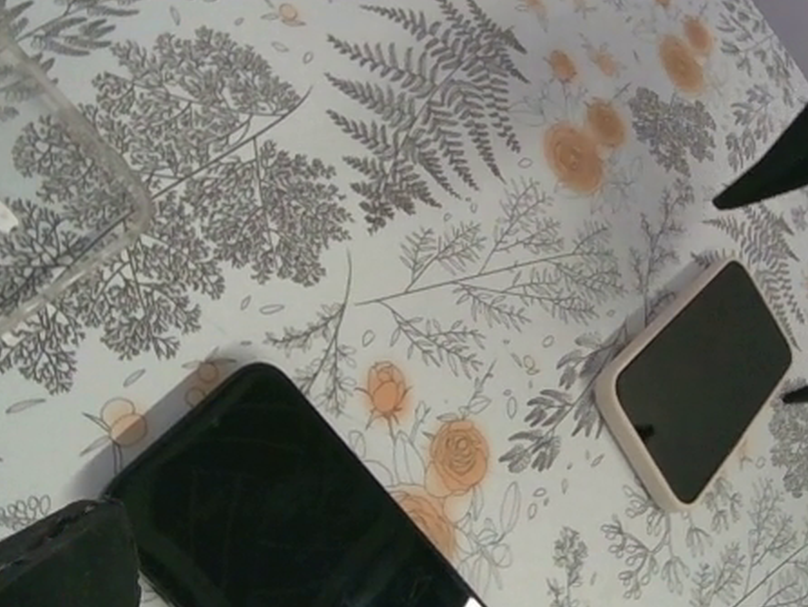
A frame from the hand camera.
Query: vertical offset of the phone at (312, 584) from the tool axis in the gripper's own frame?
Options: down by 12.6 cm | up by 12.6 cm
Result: down by 12.6 cm
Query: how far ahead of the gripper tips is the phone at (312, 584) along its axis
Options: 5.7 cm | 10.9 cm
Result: 10.9 cm
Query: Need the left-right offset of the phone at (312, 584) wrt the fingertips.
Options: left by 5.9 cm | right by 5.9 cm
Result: left by 5.9 cm
